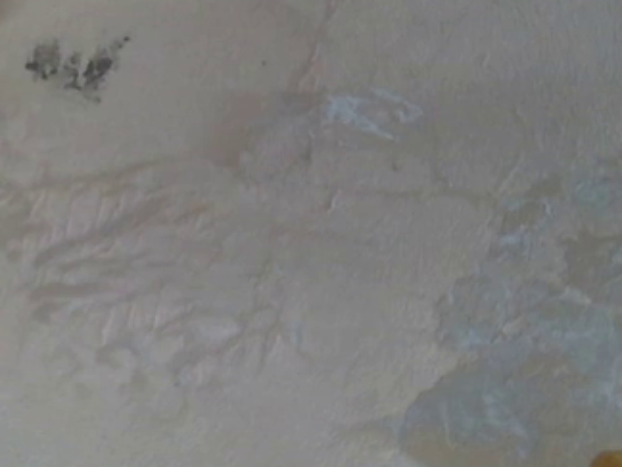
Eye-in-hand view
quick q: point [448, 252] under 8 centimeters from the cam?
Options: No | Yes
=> No
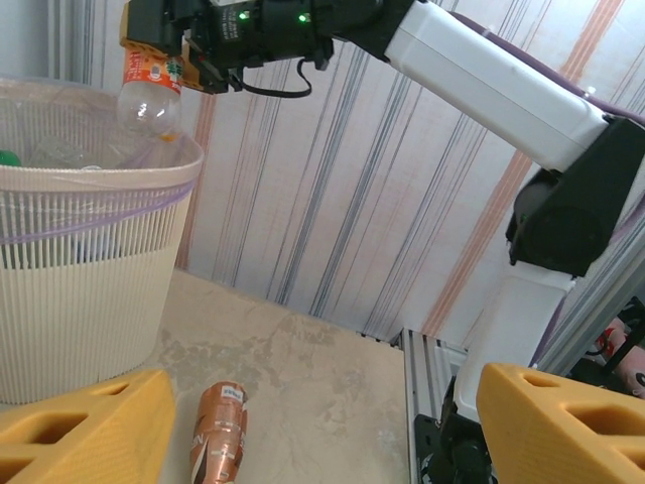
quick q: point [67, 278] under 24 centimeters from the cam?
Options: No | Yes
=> No
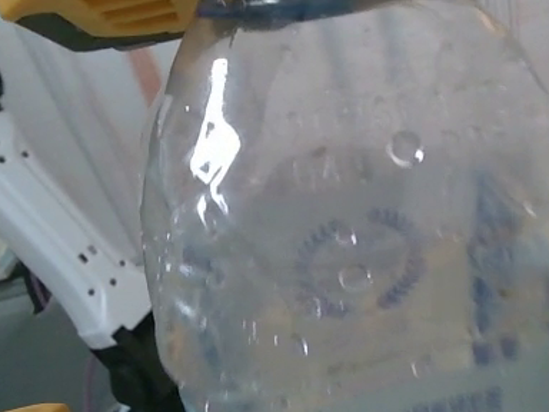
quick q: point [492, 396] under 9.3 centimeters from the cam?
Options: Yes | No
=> Yes
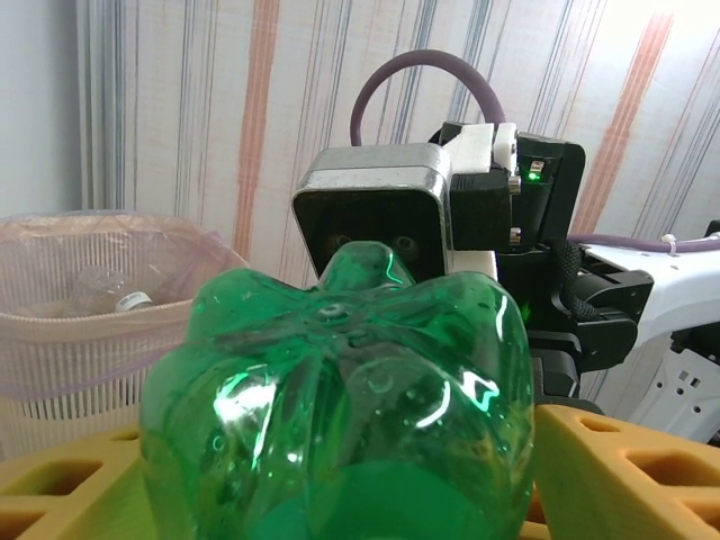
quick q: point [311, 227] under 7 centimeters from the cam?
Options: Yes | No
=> No
